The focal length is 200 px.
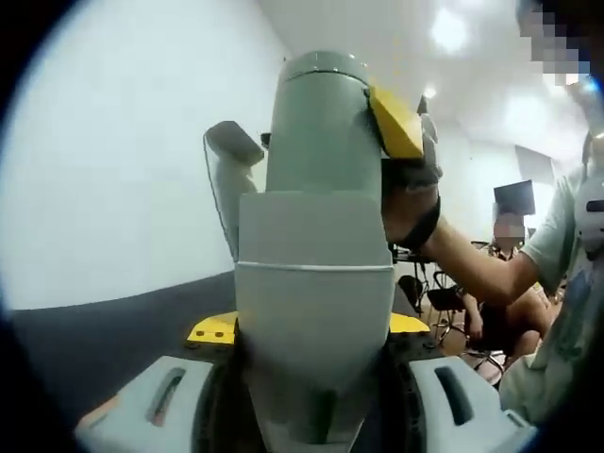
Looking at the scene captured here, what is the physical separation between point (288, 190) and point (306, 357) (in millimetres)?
74

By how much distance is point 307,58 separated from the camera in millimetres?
83

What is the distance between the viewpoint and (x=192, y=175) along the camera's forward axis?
0.60 metres

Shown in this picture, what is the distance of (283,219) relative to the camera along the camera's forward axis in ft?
0.26

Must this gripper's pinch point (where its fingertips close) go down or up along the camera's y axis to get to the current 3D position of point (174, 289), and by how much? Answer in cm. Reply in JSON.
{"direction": "down", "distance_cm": 13.9}

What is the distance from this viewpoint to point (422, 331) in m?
0.07

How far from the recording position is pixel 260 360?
0.249 feet

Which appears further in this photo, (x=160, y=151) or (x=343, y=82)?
(x=160, y=151)

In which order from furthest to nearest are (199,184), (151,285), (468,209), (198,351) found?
(468,209) → (199,184) → (151,285) → (198,351)

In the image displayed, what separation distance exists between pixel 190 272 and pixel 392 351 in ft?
2.27

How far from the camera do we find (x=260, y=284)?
0.08 m

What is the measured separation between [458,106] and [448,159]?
0.78m

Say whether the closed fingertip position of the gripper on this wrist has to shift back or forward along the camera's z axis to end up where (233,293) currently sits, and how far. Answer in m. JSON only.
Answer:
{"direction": "forward", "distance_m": 0.395}

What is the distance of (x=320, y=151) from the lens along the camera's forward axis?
0.08 metres

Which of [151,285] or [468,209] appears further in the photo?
[468,209]

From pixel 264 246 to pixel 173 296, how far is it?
1.683 ft

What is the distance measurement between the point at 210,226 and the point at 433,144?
750mm

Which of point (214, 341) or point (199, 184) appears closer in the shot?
point (214, 341)

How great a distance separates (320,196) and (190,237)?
2.156 ft

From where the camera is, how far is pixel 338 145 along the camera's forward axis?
0.268 ft

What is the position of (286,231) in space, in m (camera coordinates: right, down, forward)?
(-0.008, 0.002, 0.080)

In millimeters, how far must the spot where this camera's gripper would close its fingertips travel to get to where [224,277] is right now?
654

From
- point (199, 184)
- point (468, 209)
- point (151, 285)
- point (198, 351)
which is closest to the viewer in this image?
point (198, 351)

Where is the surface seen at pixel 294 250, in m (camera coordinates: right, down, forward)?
(-0.005, 0.010, 0.078)

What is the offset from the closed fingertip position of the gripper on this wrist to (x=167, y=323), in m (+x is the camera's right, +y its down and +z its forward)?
(-0.268, 0.138, 0.159)

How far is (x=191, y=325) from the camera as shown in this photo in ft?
0.99

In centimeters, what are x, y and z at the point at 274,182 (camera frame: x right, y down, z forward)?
(-1.5, -2.0, 9.0)
